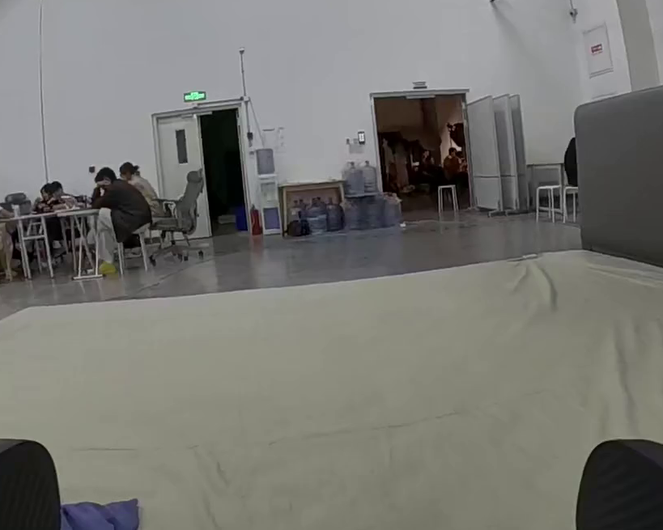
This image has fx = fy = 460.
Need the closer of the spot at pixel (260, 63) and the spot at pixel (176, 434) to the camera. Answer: The spot at pixel (176, 434)
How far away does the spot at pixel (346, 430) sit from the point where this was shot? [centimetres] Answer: Roughly 59 centimetres
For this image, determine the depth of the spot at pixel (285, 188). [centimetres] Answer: Roughly 669 centimetres
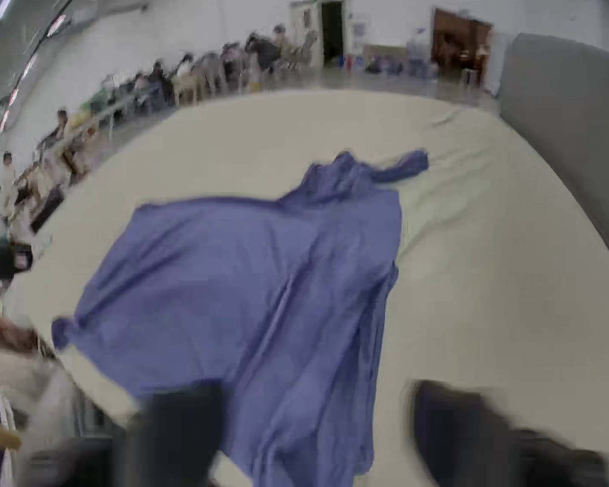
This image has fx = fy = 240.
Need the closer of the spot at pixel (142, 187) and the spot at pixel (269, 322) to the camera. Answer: The spot at pixel (269, 322)
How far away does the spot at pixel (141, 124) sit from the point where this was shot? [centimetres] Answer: Roughly 423 centimetres
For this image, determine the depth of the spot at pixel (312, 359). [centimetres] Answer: Roughly 24 centimetres
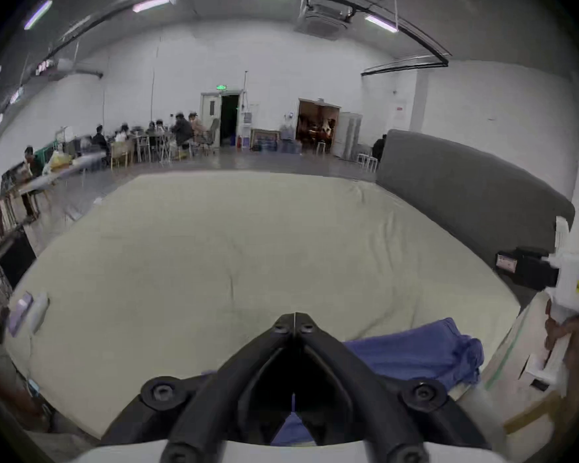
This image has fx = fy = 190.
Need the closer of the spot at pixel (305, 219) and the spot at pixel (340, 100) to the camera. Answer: The spot at pixel (305, 219)
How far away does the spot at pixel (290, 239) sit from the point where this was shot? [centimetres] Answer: Roughly 60 centimetres
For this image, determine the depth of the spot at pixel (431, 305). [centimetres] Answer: Roughly 39 centimetres
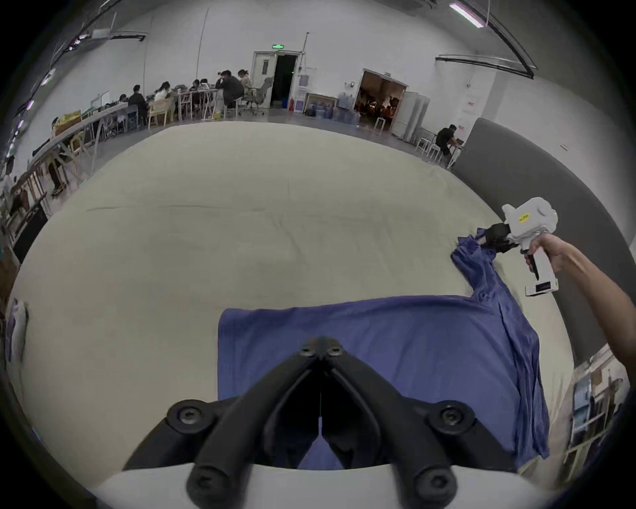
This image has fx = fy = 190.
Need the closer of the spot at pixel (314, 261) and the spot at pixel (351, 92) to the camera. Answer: The spot at pixel (314, 261)
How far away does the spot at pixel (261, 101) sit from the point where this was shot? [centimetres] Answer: Roughly 347 centimetres
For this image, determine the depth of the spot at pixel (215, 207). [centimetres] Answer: Roughly 29 centimetres
